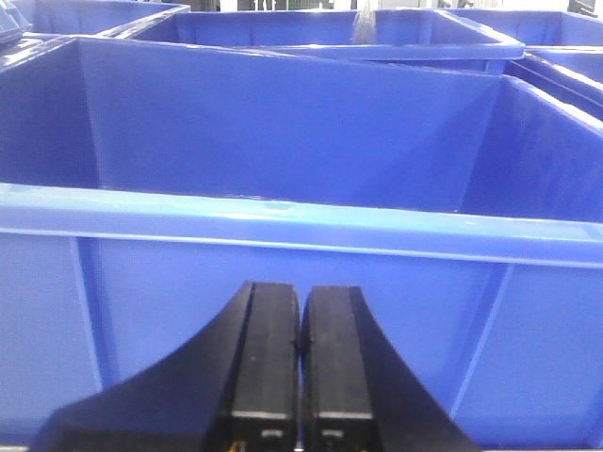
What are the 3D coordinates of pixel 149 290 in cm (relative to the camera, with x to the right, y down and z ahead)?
(-7.1, 4.3, 23.6)

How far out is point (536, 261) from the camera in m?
0.218

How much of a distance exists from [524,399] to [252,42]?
73.7 cm

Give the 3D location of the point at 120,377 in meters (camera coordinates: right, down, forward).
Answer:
(-0.097, 0.098, 0.267)

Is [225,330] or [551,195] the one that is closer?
[225,330]

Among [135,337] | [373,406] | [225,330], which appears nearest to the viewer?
[373,406]

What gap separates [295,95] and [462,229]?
328 mm

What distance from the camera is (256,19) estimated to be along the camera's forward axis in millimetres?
838

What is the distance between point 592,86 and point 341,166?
25.3cm

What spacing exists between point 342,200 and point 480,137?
0.552ft

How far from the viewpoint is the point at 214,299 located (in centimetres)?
23.8

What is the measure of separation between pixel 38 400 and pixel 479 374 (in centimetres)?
25.3

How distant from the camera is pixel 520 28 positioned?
102.3 cm

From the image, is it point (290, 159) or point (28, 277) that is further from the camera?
point (290, 159)

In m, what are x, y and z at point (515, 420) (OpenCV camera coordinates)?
(0.138, 0.132, 0.288)

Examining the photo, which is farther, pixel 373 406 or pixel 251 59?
pixel 251 59

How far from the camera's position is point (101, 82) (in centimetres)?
50.4

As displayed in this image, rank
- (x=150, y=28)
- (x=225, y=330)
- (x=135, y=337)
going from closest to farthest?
1. (x=225, y=330)
2. (x=135, y=337)
3. (x=150, y=28)

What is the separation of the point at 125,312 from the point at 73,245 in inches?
1.93

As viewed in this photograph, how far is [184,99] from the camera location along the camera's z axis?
50.8 cm

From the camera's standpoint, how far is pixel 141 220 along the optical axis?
20.5cm

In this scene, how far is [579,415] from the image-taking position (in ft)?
0.946

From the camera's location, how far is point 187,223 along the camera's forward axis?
206 mm
